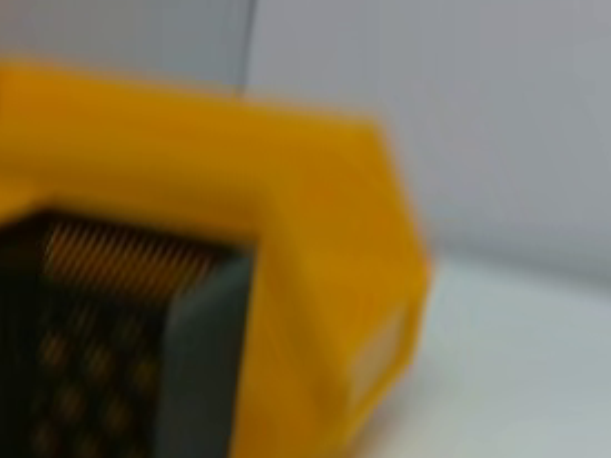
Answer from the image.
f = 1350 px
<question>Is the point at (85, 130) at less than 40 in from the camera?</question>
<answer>Yes</answer>
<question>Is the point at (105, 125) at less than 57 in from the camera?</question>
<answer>Yes</answer>
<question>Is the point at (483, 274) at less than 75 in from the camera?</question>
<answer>Yes</answer>
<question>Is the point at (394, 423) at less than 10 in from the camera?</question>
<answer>No</answer>
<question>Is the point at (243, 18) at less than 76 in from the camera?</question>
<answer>Yes</answer>
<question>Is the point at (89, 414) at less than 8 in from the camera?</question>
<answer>No</answer>
